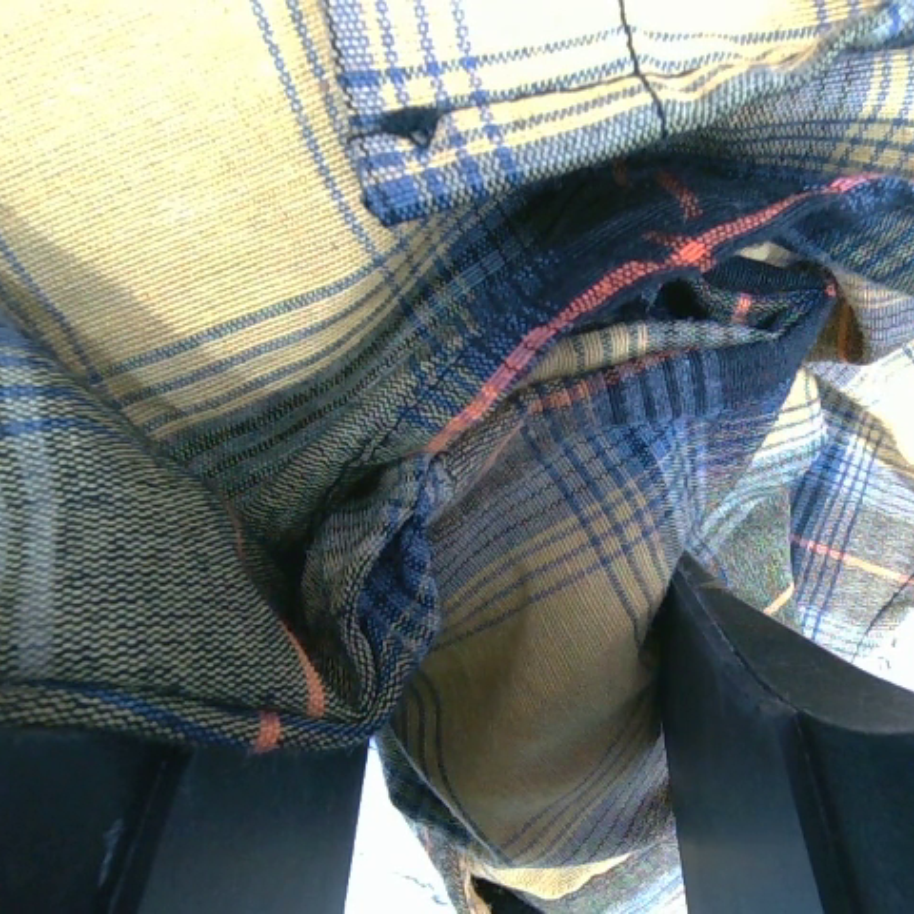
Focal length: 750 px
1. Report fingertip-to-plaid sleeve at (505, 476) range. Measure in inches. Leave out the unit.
2.0
